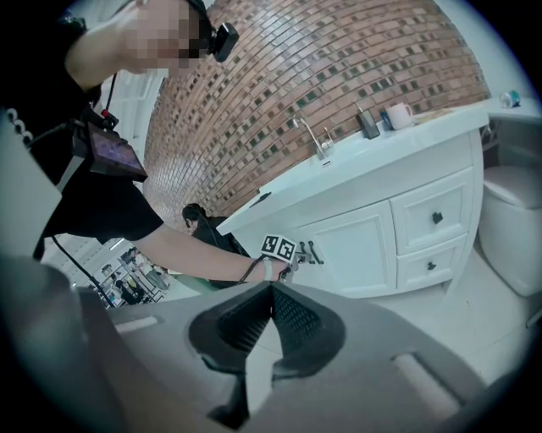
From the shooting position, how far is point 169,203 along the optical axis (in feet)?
5.91

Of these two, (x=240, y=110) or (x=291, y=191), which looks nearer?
(x=291, y=191)

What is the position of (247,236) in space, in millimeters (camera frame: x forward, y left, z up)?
(590, 117, -73)

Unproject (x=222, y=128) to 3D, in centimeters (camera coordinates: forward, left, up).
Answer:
(80.4, 37.7, 69.5)

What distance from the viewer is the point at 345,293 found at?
0.54 meters

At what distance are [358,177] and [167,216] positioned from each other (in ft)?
9.84

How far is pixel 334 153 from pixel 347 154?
88mm

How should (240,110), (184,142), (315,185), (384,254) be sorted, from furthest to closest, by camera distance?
1. (184,142)
2. (240,110)
3. (384,254)
4. (315,185)

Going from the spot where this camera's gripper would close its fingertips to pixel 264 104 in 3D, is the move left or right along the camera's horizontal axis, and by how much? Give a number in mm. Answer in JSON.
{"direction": "left", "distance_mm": 42}

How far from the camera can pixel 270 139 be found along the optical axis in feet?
2.43

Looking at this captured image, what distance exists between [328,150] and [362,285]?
0.68m

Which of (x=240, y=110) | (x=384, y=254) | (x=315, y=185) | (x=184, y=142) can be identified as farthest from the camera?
(x=184, y=142)

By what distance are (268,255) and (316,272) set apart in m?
0.30

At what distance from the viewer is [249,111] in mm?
675

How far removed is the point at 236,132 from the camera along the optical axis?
0.79 m

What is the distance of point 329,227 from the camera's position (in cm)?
39.6

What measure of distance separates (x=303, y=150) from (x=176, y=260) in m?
0.80

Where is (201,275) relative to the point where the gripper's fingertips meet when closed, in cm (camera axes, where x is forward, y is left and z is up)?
(20.2, 18.7, -9.5)

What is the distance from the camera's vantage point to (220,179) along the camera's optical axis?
1.09 m

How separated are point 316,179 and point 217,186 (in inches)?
42.98

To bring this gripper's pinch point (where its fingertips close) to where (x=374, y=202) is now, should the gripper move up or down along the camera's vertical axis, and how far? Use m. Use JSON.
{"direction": "up", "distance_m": 0.103}

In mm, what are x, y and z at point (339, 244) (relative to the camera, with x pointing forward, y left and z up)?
(416, -231, -84)

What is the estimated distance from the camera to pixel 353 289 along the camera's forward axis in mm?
504

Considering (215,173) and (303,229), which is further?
(215,173)

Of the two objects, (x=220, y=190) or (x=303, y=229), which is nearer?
(x=303, y=229)

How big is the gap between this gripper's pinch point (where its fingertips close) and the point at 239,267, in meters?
0.26

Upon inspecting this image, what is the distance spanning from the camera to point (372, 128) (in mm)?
422
